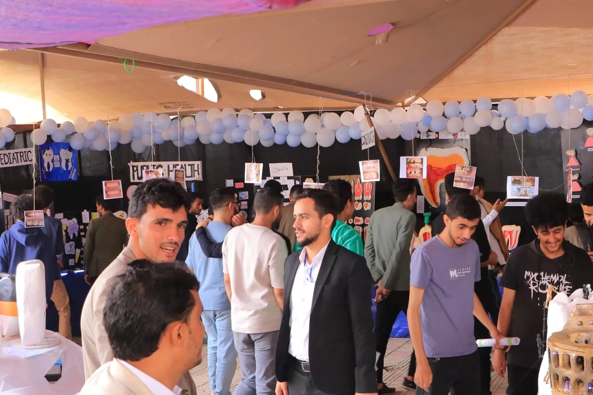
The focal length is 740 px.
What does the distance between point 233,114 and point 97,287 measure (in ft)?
17.1

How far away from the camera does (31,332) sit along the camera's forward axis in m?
4.68

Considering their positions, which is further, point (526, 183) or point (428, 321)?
point (526, 183)

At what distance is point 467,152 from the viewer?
8.68m

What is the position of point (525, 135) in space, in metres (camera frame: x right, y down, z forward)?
(2.63, -0.72, 8.34)

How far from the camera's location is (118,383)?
158 centimetres

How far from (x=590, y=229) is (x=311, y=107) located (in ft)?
14.1

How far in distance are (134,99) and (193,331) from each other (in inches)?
240

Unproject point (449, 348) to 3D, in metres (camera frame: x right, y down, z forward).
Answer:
(0.77, 0.76, 3.62)

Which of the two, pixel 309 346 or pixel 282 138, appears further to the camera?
pixel 282 138

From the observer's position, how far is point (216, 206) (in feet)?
18.2

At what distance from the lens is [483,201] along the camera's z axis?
267 inches

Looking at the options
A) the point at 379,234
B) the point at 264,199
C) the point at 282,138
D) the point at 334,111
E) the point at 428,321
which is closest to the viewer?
the point at 428,321

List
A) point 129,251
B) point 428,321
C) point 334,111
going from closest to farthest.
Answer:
point 129,251, point 428,321, point 334,111

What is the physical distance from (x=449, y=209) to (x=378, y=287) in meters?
2.20

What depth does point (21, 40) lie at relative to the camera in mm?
3274

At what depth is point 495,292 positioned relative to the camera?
243 inches

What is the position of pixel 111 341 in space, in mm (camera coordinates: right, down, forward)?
(-419, 328, 1695)

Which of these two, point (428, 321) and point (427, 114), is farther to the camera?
point (427, 114)

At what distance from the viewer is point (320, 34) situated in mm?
4446

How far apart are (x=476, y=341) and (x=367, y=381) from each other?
0.68 m

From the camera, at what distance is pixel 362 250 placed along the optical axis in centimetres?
616

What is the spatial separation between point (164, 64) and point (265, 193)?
0.97 m
